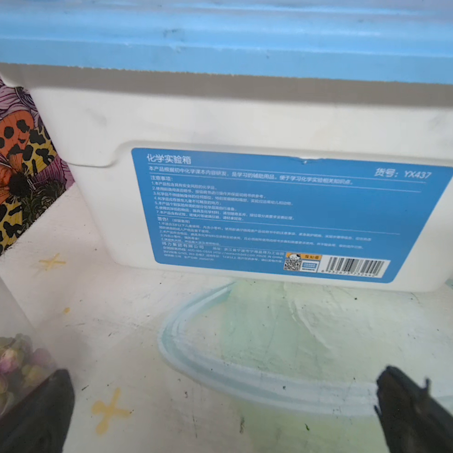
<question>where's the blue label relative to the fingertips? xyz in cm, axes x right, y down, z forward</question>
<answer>(6.0, -4.7, 9.6)</answer>
